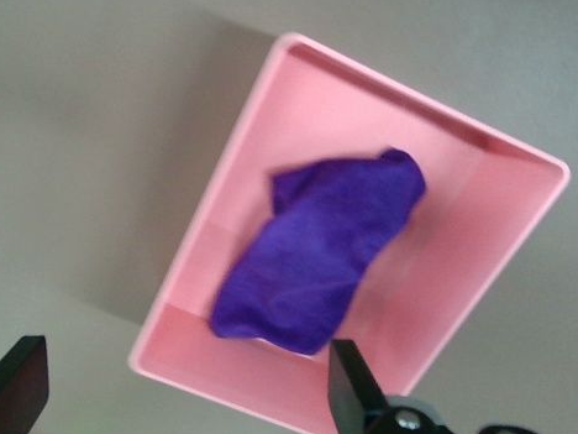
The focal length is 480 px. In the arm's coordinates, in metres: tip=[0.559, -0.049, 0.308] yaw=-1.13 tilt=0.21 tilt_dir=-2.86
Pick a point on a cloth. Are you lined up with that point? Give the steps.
Cloth: at (287, 293)
Going straight down, the gripper lands at: (221, 136)
Error right in the picture ≈ 0.066 m
Error up in the picture ≈ -0.157 m
Picture right, in the arm's axes = (cos(yaw), sin(yaw)) = (cos(-1.13), sin(-1.13)) = (0.427, -0.904)
Picture up, in the arm's axes = (-sin(yaw), cos(yaw)) = (0.904, 0.427)
Move = error right × picture right + error up × picture up = 0.066 × (0.427, -0.904) + (-0.157) × (0.904, 0.427) = (-0.114, -0.127) m
Goal = tip + move = (0.559, -0.049) + (-0.114, -0.127) = (0.445, -0.176) m
Length of the move = √((-0.114)² + (-0.127)²) = 0.171 m
Lined up (within 0.02 m)? 0.171 ≥ 0.02, so no
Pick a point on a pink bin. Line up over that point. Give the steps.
Pink bin: at (316, 105)
Going straight down, the gripper lands at: (221, 136)
Error right in the picture ≈ 0.088 m
Error up in the picture ≈ 0.029 m
Picture right, in the arm's axes = (cos(yaw), sin(yaw)) = (cos(-1.13), sin(-1.13)) = (0.427, -0.904)
Picture up, in the arm's axes = (-sin(yaw), cos(yaw)) = (0.904, 0.427)
Move = error right × picture right + error up × picture up = 0.088 × (0.427, -0.904) + 0.029 × (0.904, 0.427) = (0.064, -0.067) m
Goal = tip + move = (0.559, -0.049) + (0.064, -0.067) = (0.623, -0.116) m
Length of the move = √(0.064² + (-0.067)²) = 0.093 m
Lined up already (within 0.02 m)? 0.093 ≥ 0.02, so no
